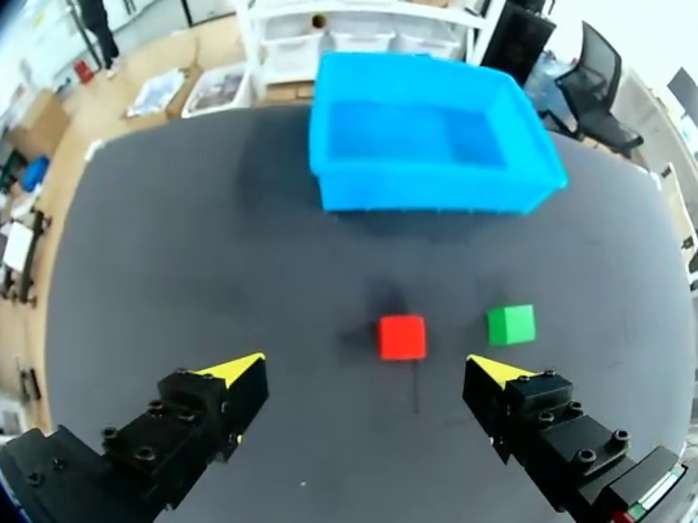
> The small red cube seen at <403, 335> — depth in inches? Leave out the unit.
7
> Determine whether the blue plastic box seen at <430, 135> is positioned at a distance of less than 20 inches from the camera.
Yes.
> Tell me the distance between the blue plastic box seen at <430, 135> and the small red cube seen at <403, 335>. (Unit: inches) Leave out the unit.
9
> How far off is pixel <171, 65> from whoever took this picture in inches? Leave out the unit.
40
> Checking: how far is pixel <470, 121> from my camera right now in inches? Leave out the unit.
11
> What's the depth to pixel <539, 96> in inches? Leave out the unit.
48
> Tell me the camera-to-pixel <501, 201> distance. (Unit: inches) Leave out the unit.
9
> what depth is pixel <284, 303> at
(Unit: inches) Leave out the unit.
9
